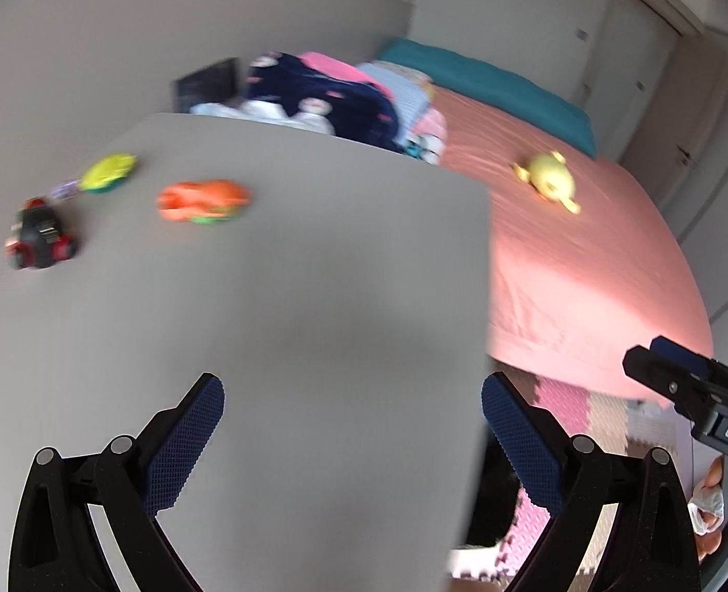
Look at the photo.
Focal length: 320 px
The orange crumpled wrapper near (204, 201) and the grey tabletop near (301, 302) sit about 10.7cm from each other.
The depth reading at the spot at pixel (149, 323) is 17.3cm.
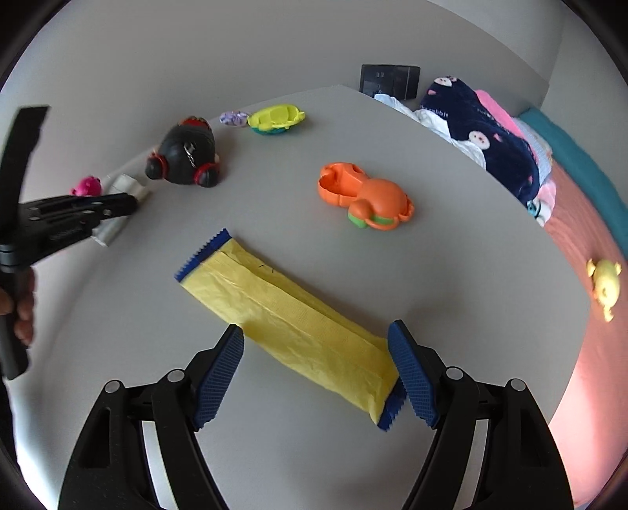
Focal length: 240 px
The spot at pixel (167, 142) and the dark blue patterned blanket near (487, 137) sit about 48.5cm from each other.
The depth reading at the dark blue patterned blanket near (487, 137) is 31.0cm.
